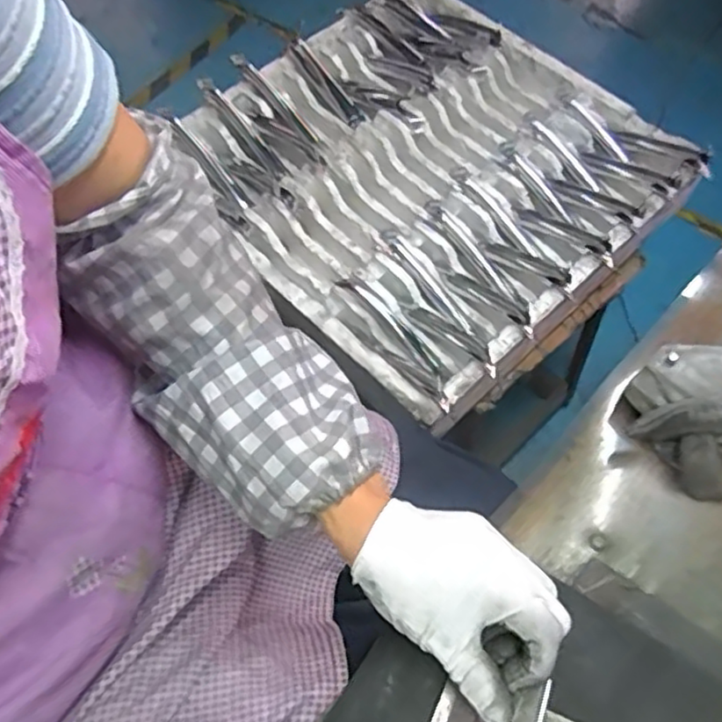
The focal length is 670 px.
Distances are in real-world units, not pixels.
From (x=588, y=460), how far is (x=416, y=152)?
1.982 feet

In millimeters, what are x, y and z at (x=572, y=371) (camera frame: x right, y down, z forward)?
(428, 20, 1346)

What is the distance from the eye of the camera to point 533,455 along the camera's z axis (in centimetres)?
137.2

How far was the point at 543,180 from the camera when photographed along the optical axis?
884 millimetres

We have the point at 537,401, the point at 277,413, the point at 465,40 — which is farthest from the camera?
the point at 537,401

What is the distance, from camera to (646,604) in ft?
1.310

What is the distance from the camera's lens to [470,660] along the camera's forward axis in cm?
34.6

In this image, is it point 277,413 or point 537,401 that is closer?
point 277,413

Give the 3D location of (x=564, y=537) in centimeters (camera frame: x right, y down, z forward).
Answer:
(13.2, 11.5, 42.9)

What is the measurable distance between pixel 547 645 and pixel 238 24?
2.086 meters

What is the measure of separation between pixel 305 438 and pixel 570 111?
753mm

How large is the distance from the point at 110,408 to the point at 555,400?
109.1 cm

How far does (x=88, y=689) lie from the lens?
1.350ft

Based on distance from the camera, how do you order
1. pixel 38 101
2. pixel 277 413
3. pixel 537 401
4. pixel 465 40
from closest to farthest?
pixel 38 101 → pixel 277 413 → pixel 465 40 → pixel 537 401

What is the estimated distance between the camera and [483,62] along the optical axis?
0.996 metres

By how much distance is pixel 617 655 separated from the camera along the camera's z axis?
1.267 feet

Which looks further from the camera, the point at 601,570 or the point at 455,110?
the point at 455,110

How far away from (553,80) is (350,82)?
0.298m

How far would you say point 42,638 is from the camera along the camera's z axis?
0.385 metres

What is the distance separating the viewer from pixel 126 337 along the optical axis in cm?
40.0

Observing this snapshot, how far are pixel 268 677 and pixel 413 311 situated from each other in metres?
0.469

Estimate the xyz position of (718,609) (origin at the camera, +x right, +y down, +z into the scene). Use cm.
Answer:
(21.8, 15.1, 39.9)

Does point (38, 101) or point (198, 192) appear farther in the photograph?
point (198, 192)
